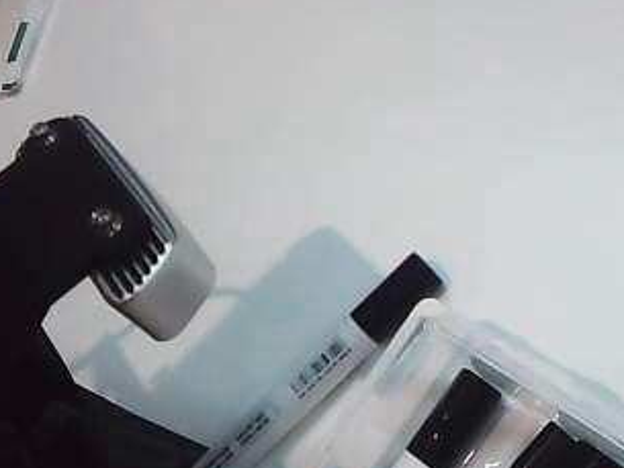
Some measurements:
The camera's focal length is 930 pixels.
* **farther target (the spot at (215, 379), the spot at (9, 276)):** spot at (215, 379)
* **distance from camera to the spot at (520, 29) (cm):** 35.5
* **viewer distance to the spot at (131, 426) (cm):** 29.8
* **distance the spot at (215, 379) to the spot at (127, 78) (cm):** 19.4
